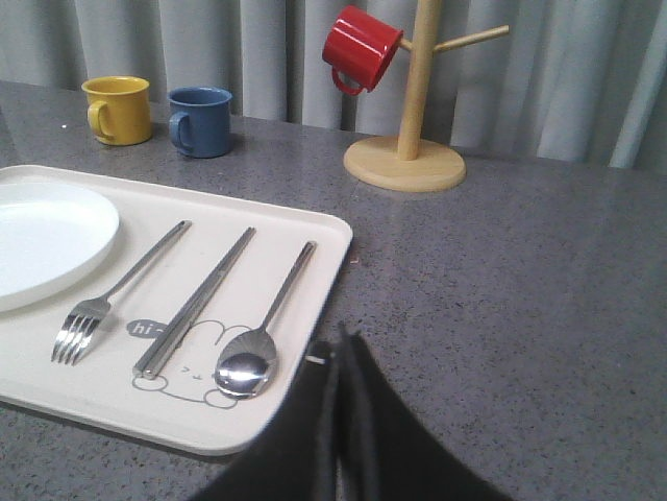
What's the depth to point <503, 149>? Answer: 0.708 m
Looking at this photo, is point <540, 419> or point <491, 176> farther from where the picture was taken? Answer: point <491, 176>
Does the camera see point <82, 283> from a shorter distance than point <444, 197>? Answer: yes
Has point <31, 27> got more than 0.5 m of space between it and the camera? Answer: yes
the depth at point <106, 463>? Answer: 0.274 m
